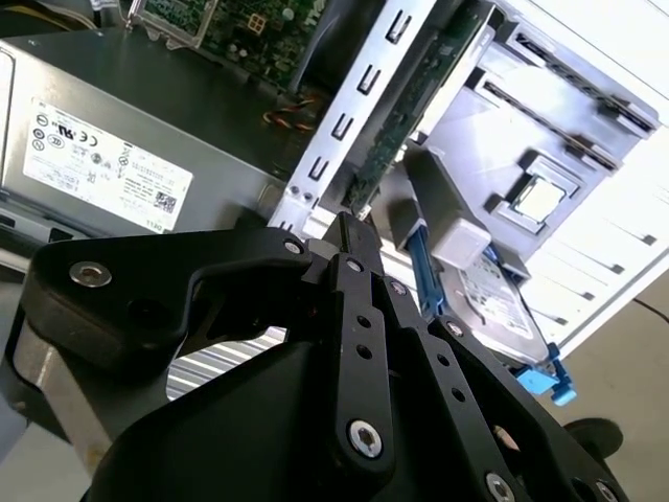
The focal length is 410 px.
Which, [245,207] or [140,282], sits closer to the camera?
[140,282]

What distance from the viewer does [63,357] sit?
6.6 cm

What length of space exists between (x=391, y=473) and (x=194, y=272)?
5.2cm

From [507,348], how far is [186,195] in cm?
22.4

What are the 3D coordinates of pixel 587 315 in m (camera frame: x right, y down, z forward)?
(0.282, 0.072, 0.455)

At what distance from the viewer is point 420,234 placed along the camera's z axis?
34.6 centimetres

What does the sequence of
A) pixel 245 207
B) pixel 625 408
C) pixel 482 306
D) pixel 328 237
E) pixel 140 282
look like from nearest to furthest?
pixel 140 282 → pixel 328 237 → pixel 245 207 → pixel 482 306 → pixel 625 408

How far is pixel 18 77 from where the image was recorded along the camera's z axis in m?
0.185

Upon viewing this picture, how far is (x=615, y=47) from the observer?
31.4 cm

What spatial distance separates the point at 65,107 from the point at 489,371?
21.1 cm

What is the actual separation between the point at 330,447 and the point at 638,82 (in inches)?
15.63

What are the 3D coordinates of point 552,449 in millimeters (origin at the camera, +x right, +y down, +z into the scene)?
(44, 40, 82)

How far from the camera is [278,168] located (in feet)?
0.712

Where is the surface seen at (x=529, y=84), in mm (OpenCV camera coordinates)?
(154, -131, 322)

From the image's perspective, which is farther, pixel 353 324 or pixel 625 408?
pixel 625 408

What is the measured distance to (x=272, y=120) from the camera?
10.64 inches

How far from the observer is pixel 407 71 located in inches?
12.65

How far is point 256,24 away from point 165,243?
0.829 feet

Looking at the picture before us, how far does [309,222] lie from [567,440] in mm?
325

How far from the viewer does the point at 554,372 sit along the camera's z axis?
288mm

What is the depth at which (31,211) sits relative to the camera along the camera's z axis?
0.705 ft

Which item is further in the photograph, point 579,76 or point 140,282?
point 579,76

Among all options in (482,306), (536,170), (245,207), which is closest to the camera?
(245,207)
